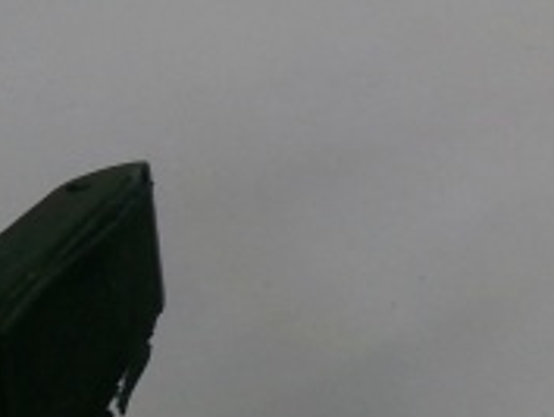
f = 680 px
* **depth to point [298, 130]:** 0.206 m
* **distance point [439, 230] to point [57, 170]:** 0.106 m
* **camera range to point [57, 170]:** 0.196 m
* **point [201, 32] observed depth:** 0.234 m
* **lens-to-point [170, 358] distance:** 0.162 m
